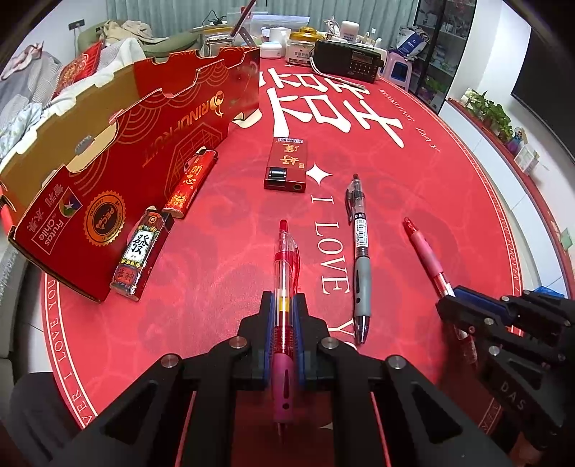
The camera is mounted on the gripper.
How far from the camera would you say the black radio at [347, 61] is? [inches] Roughly 14.1 in.
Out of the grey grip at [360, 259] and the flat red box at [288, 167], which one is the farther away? The flat red box.
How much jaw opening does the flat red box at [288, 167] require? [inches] Roughly 1.3 in.
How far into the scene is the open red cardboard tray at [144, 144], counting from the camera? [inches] Roughly 4.4 in.
